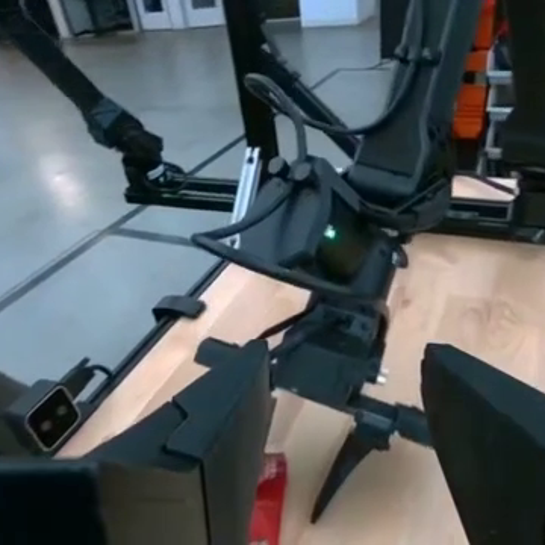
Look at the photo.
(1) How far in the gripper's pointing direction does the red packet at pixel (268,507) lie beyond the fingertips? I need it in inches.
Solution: 6.6 in.
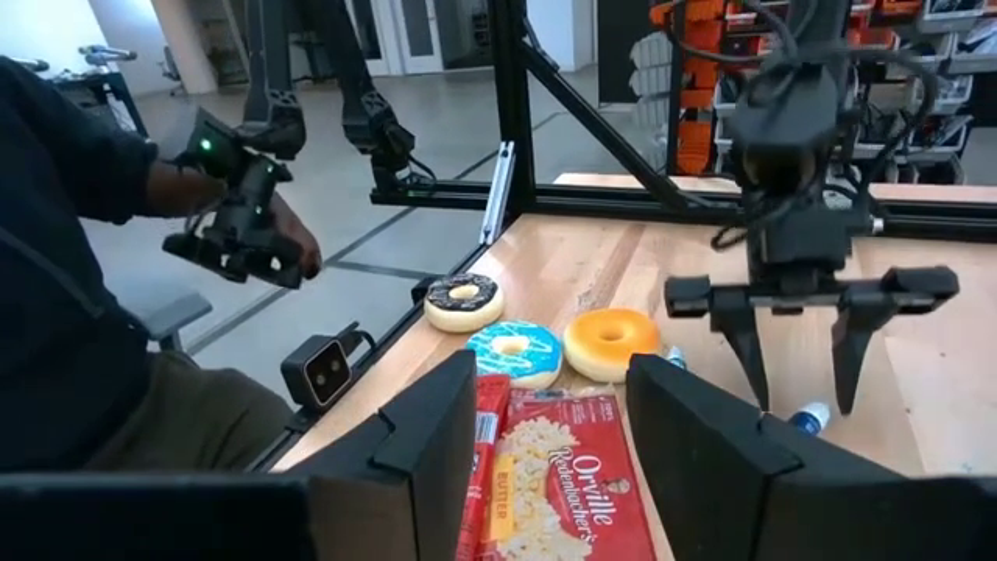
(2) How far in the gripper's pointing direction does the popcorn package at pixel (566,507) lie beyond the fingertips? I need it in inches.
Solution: 5.0 in.
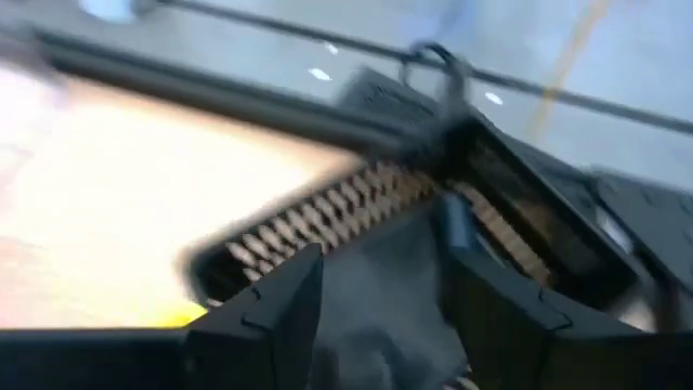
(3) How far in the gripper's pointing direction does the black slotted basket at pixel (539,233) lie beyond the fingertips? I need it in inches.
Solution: 2.4 in.
